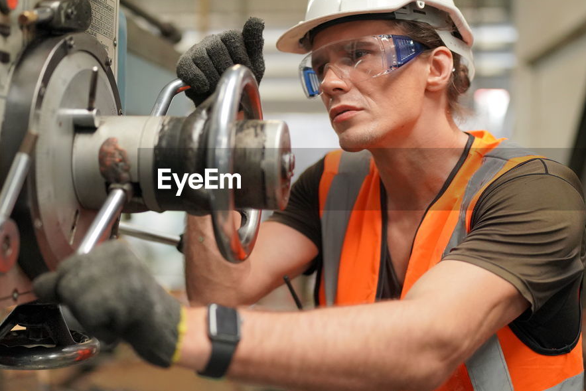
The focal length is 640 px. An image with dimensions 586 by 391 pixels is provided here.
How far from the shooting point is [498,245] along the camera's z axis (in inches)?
36.7

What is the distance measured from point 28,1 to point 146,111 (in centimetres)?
100

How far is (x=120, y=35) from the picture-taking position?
3.24 ft

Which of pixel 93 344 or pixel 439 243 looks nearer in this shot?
pixel 93 344

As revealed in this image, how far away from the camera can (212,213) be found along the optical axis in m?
0.68

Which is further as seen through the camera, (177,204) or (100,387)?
(100,387)

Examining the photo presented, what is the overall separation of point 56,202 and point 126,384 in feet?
12.4

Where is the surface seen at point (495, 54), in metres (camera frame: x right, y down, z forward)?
(1.77, -1.24, 5.65)

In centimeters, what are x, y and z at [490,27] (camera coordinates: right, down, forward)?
(167, -142, 544)

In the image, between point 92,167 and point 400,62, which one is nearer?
point 92,167

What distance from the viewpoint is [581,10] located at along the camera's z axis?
379cm

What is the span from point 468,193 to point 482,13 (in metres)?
4.70

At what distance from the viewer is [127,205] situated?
77cm

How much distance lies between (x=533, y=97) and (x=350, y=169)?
4.22 meters

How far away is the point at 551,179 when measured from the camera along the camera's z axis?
103cm

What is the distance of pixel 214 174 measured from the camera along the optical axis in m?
0.66

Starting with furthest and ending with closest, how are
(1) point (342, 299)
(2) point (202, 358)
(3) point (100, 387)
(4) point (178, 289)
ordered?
(4) point (178, 289), (3) point (100, 387), (1) point (342, 299), (2) point (202, 358)

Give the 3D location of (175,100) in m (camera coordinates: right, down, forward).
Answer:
(-0.30, -0.24, 1.60)

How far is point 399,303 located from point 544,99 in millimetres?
4552

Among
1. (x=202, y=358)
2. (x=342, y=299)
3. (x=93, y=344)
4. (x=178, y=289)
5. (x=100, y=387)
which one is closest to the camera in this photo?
(x=202, y=358)

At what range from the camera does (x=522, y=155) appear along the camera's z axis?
3.76 ft

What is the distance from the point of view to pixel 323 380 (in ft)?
2.38

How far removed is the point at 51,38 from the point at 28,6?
41mm
